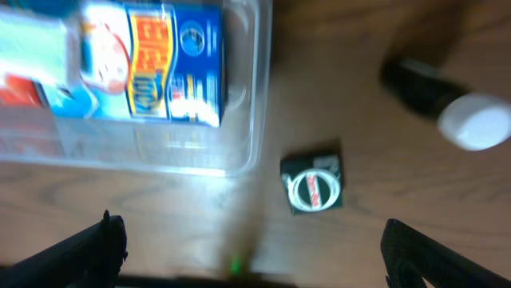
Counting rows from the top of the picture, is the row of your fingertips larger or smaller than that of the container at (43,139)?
larger

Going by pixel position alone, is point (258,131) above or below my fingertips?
above

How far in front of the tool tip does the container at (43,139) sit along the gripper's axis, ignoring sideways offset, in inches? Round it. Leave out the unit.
8

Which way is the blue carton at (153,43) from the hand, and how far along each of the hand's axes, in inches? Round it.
3 to the left / 2 up / 6 forward

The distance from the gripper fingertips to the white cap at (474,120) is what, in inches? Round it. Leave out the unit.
6

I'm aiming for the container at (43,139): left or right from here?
left

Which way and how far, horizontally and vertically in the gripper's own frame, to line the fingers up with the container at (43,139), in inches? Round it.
10 to the left / 2 down

